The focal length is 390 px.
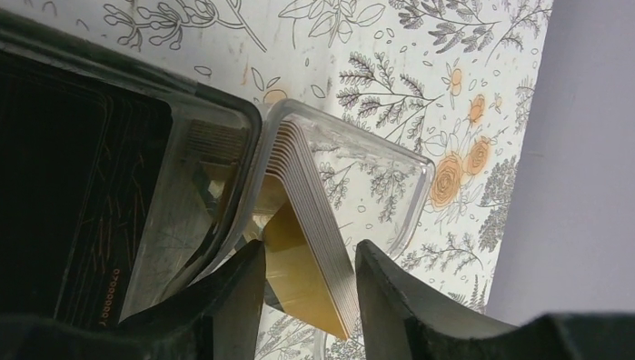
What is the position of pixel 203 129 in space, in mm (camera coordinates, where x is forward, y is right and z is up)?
(142, -41, 18)

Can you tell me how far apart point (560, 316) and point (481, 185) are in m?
0.305

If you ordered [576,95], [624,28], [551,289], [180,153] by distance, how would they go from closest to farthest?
1. [180,153]
2. [624,28]
3. [576,95]
4. [551,289]

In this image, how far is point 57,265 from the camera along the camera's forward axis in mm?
127

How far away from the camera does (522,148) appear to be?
0.356 metres

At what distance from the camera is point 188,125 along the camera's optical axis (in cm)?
14.0

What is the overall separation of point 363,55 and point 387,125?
43 mm

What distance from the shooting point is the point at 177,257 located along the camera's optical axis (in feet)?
0.501

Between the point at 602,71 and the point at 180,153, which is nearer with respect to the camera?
the point at 180,153

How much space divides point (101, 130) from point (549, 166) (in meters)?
0.355

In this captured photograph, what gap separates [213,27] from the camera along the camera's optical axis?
0.486 ft

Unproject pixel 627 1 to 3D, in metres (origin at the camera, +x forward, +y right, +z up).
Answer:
(0.291, 0.224, 0.129)

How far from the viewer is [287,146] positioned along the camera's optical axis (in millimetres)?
120

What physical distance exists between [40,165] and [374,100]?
6.06 inches

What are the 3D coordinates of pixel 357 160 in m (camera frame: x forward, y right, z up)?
(0.217, 0.022, 0.010)

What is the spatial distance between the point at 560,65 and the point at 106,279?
0.360 metres

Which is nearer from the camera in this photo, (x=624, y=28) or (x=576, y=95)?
(x=624, y=28)

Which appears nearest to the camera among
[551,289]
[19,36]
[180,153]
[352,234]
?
[19,36]

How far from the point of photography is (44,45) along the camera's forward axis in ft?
0.371

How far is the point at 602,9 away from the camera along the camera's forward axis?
0.302 metres

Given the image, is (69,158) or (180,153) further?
(180,153)

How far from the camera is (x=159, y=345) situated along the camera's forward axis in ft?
0.150

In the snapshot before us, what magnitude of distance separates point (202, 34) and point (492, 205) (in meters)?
0.284
